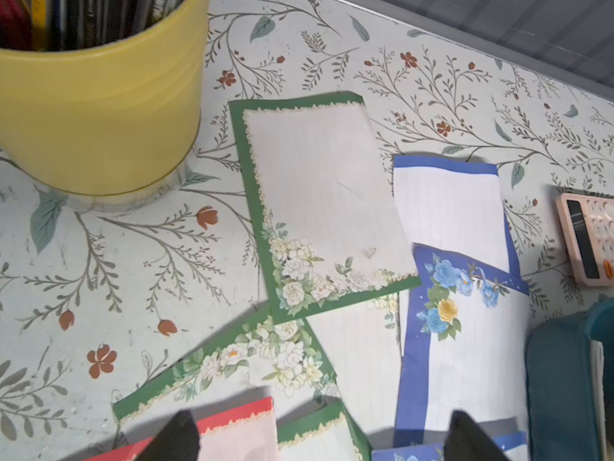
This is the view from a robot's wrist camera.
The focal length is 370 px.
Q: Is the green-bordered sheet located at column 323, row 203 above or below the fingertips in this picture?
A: above
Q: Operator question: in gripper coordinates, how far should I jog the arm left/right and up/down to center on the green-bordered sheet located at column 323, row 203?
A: right by 0.3 centimetres and down by 3.7 centimetres
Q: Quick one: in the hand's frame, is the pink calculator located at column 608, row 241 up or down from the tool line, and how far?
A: down by 9.9 centimetres
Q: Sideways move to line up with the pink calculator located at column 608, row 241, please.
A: right by 28.8 centimetres
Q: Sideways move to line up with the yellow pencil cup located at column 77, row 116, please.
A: left by 8.9 centimetres
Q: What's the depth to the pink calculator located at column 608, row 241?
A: 37.1 centimetres
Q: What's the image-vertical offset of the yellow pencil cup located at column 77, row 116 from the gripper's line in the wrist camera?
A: up by 5.7 centimetres
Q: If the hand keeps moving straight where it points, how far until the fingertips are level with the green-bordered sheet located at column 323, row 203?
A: 21.0 centimetres
